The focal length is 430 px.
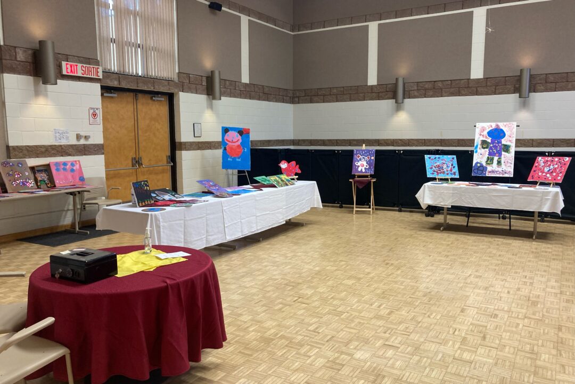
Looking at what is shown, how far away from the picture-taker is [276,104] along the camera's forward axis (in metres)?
11.5

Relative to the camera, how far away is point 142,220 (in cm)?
430

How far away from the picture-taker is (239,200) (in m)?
5.45

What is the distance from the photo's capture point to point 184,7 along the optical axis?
28.0 feet

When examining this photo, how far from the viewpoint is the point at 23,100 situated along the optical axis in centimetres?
608

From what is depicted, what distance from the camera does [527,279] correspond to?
462cm

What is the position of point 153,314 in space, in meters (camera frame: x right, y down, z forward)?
(-0.72, 0.66, 2.31)

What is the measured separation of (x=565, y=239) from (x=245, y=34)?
7.77 metres

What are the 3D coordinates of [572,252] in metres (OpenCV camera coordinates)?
(3.78, 0.80, 5.71)

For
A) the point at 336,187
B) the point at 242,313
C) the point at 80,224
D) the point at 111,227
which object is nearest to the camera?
the point at 242,313

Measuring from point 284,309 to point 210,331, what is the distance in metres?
1.26

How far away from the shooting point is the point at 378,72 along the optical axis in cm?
1064

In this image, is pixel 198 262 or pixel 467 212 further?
pixel 467 212

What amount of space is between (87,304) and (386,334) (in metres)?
2.18

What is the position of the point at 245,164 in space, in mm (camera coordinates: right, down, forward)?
(-847, -556, 8703)

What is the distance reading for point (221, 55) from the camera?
9.55 m

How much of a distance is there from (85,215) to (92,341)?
18.2 ft

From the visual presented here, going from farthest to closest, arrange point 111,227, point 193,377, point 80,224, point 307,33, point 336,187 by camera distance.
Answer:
1. point 307,33
2. point 336,187
3. point 80,224
4. point 111,227
5. point 193,377

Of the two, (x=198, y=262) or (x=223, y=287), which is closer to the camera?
(x=198, y=262)

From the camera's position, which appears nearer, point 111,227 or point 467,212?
point 111,227

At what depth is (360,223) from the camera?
7637mm

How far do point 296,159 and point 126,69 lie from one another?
3955 millimetres

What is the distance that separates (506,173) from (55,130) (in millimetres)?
7133
